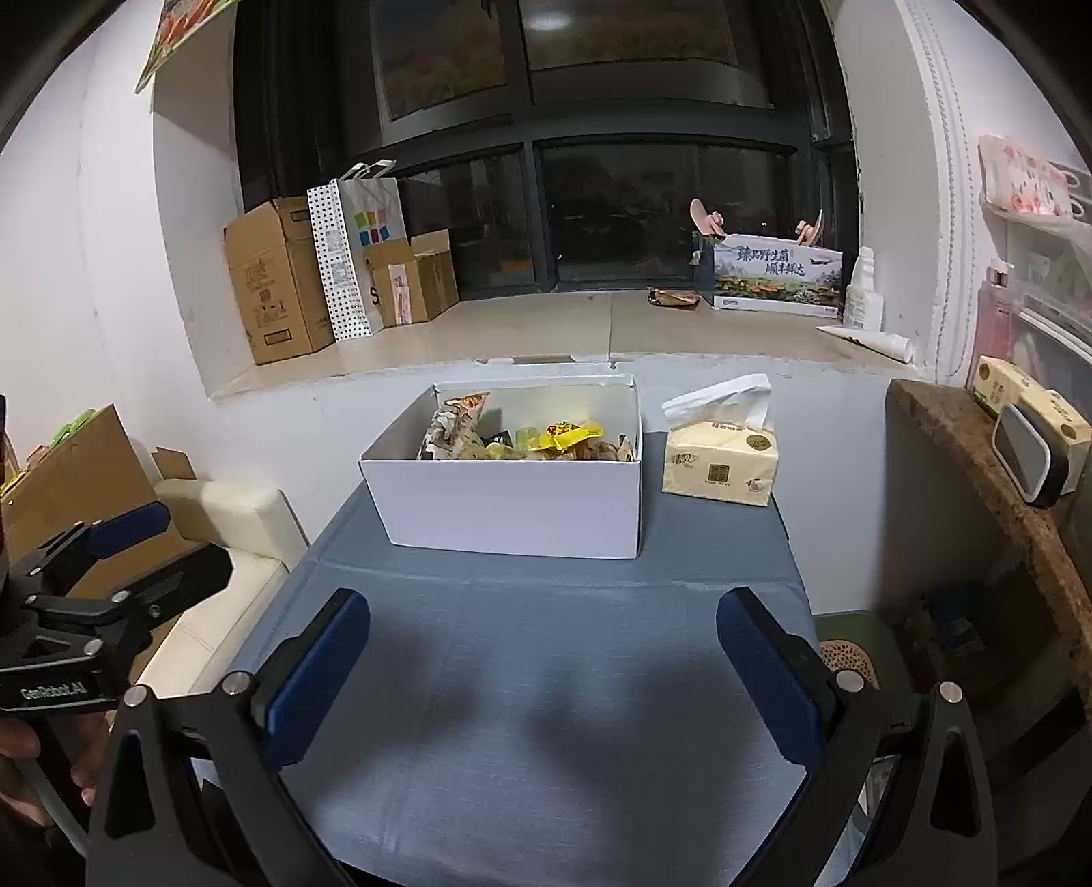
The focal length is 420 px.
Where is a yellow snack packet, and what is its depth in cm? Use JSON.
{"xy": [563, 435], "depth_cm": 45.6}
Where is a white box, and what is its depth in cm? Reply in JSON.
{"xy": [551, 510], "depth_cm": 39.7}
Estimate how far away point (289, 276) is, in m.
0.748
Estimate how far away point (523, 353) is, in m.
0.609
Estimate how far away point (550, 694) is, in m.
0.303
